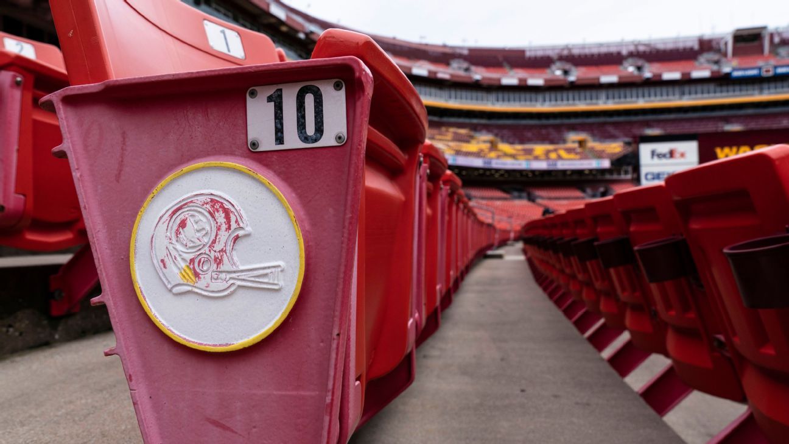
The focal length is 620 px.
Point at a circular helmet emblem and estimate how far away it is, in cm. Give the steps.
Pixel: (217, 257)
Edges: (209, 162), (225, 350)
Span in the image = √((225 - 209)² + (350 - 162)²) = 189 px
Real span ≈ 20.1 cm
Depth = focal length · real span / span in the image = 620 · 20.1 / 189 = 65.9 cm
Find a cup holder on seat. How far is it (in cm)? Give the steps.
Pixel: (666, 259)
Edges: (636, 255), (695, 265)
Span in the image = √((695 - 636)² + (265 - 255)²) = 60 px
Real span ≈ 9.0 cm
Depth = focal length · real span / span in the image = 620 · 9.0 / 60 = 93.0 cm
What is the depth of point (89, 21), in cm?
79.0
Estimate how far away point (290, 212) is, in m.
0.644
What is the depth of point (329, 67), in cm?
62.3
